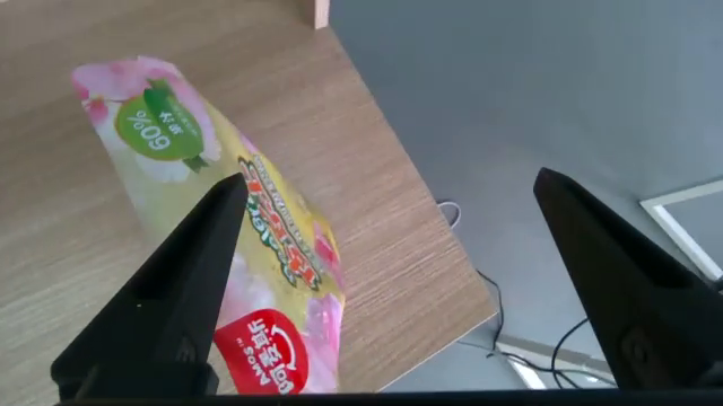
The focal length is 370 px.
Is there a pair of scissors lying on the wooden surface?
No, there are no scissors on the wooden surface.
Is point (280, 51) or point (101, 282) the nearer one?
point (101, 282)
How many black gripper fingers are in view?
Two gripper fingers
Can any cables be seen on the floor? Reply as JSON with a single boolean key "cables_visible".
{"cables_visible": true}
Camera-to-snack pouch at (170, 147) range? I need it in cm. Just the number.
14.6
